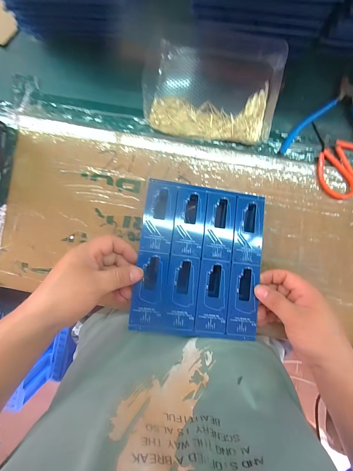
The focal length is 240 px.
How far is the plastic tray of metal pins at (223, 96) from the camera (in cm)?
33.7
